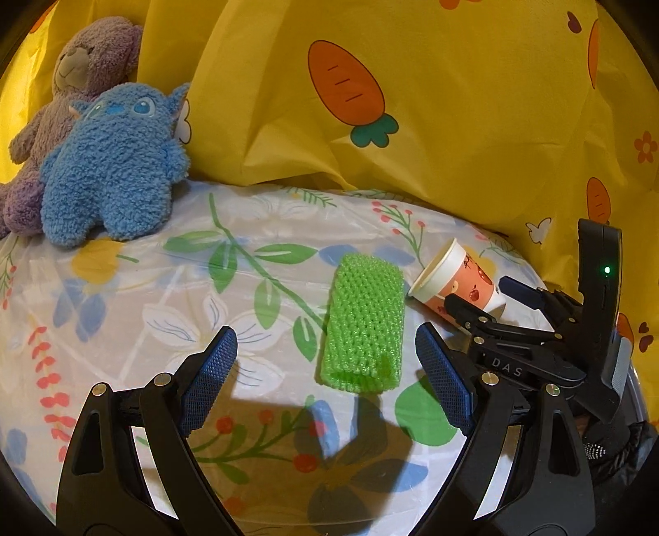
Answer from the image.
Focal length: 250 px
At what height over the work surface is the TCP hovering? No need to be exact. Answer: About 50 mm
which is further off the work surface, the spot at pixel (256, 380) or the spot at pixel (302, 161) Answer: The spot at pixel (302, 161)
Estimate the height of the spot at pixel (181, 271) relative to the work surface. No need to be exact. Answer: About 0 mm
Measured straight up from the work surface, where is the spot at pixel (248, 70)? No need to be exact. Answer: About 151 mm
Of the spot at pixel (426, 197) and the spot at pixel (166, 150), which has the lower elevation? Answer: The spot at pixel (426, 197)
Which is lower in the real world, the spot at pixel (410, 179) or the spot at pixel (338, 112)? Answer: The spot at pixel (410, 179)
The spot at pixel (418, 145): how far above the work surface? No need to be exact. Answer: About 99 mm
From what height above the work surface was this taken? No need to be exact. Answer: About 163 mm
